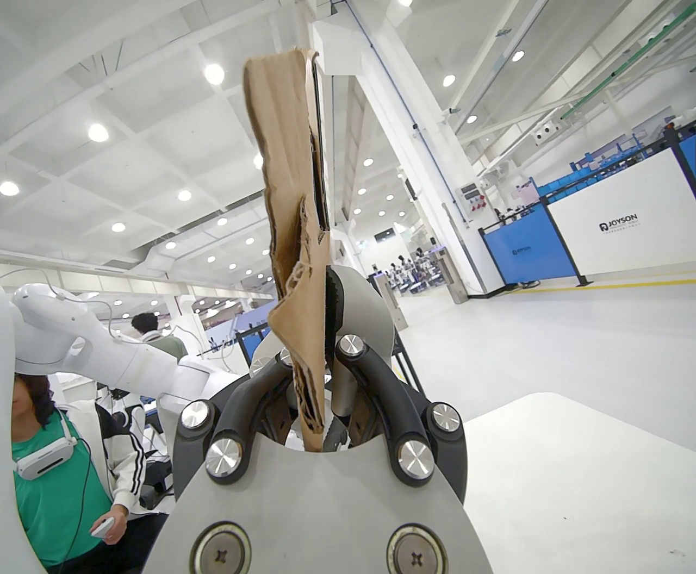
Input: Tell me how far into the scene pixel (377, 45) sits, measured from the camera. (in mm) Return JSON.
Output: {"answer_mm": 3072}
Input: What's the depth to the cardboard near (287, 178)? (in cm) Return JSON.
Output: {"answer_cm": 6.3}
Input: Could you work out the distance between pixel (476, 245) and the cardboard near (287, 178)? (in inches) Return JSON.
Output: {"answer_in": 153.2}
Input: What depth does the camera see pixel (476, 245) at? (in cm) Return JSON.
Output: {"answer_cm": 343.2}
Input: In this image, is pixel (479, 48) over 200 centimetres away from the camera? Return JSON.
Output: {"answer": true}
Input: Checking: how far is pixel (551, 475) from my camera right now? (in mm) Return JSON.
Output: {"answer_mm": 356}
